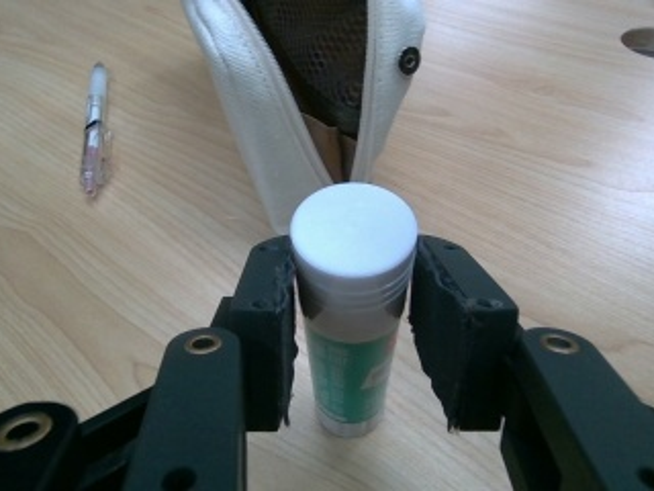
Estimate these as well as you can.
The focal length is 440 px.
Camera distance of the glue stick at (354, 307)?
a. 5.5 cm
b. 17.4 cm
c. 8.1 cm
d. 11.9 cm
c. 8.1 cm
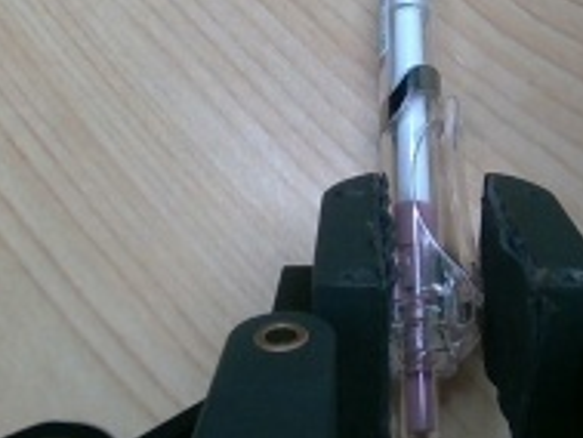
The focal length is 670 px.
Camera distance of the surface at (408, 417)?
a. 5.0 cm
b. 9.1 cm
b. 9.1 cm
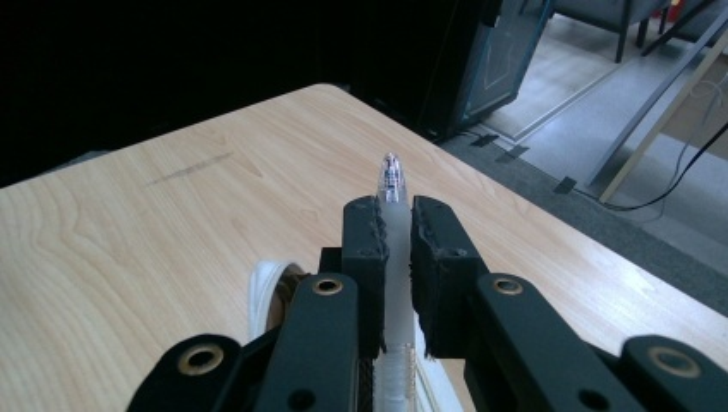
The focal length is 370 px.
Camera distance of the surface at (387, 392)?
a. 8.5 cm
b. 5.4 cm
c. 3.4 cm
a. 8.5 cm
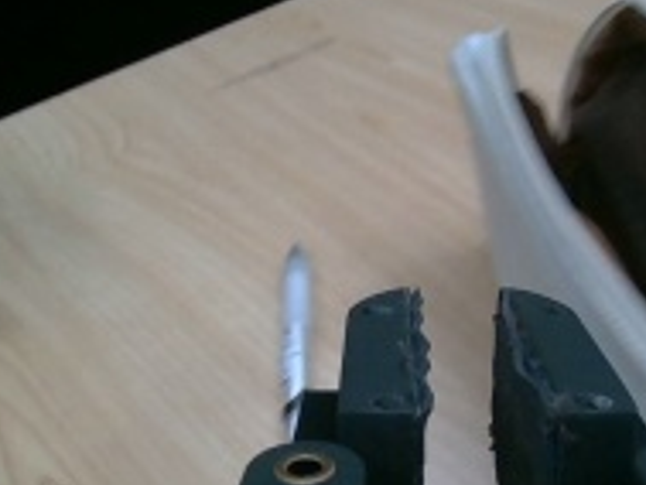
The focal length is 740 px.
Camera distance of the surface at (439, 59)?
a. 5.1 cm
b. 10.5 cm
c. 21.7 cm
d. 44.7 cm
d. 44.7 cm
